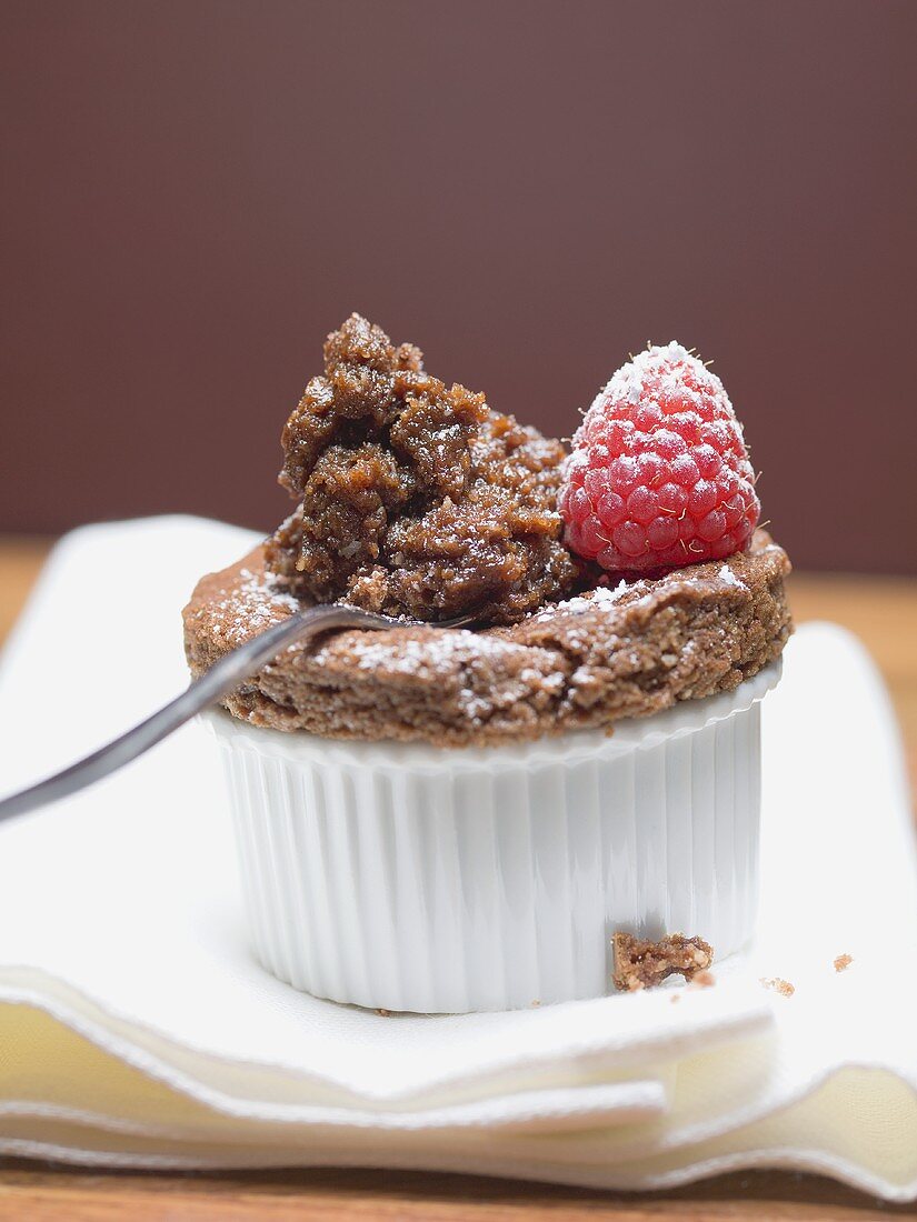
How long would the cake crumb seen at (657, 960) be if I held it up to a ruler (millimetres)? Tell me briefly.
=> Approximately 12 millimetres.
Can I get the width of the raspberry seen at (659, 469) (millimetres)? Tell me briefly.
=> About 23 millimetres, judging by the image.
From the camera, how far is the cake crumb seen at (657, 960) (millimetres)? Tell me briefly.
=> Depth: 257 millimetres.
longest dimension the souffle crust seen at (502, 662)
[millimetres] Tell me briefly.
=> It's 71 millimetres long.
